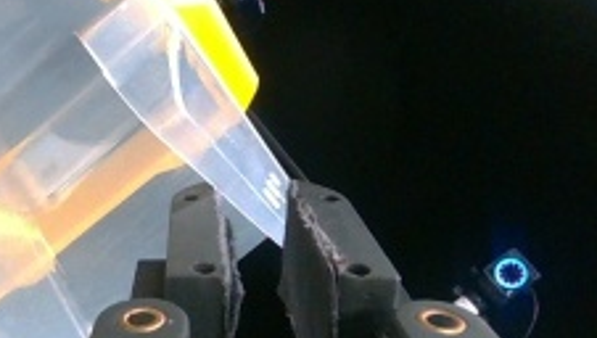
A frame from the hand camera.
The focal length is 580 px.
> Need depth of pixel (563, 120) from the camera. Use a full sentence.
From the lens, pixel (563, 120) is about 124.8 cm away.
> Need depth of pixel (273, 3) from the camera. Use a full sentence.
From the lens, pixel (273, 3) is about 143.2 cm away.
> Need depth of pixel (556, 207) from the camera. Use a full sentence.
From the lens, pixel (556, 207) is about 122.2 cm away.
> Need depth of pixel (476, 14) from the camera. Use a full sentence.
From the lens, pixel (476, 14) is about 132.1 cm away.
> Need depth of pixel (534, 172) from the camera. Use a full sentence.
From the lens, pixel (534, 172) is about 124.6 cm away.
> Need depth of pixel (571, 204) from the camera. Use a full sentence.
From the lens, pixel (571, 204) is about 121.6 cm away.
